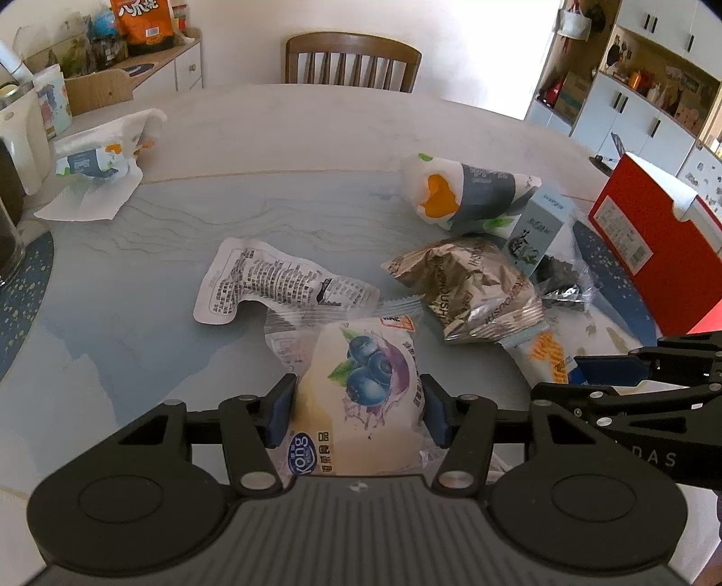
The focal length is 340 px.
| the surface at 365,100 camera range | 464 millimetres. |
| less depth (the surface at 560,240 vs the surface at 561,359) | The surface at 561,359. |
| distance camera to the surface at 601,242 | 329 millimetres. |
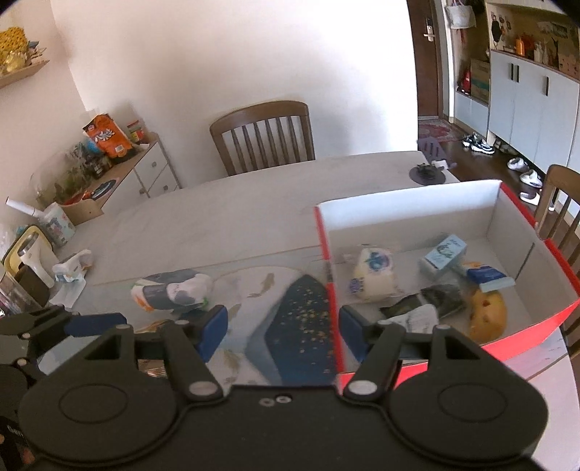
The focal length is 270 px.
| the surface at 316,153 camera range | 1281 millimetres. |
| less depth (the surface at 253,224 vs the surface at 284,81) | The surface at 253,224. |
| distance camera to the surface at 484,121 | 1824 millimetres. |
